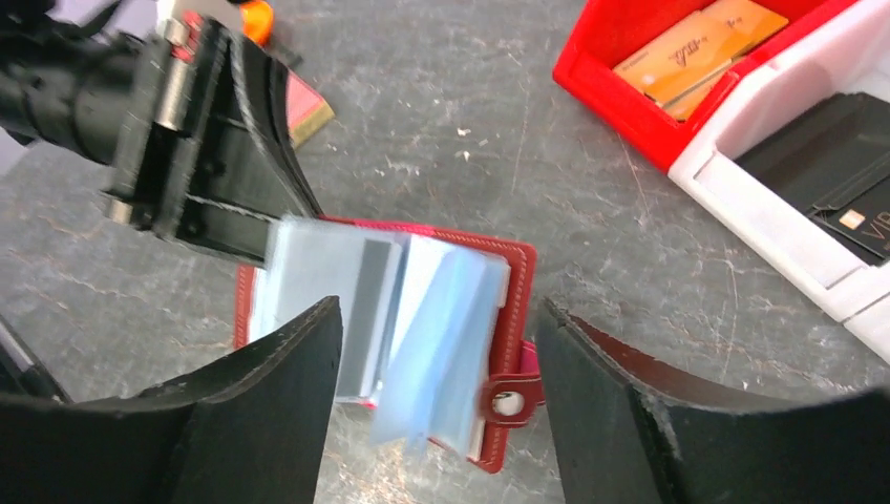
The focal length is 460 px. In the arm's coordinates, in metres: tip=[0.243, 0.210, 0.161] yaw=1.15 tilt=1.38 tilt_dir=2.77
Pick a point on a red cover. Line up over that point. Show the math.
Red cover: at (514, 354)
Spot straight below the gripper: (464, 342)
Offset right in the image ≈ 0.019 m
Offset up in the image ≈ -0.001 m
Image right, in the arm's axes = (cos(yaw), sin(yaw)) = (cos(1.15), sin(1.15)) = (0.408, 0.913)
Image up, in the arm's axes = (-sin(yaw), cos(yaw)) = (-0.913, 0.408)
Move = offset right × image right + offset up × image up = 0.019 × (0.408, 0.913) + (-0.001) × (-0.913, 0.408) = (0.009, 0.017) m
Goal = tip + move = (0.243, 0.210) + (0.009, 0.017) = (0.252, 0.227) m
Length of the move = √(0.009² + 0.017²) = 0.019 m
Already lined up (within 0.02 m)? 0.019 < 0.02, so yes
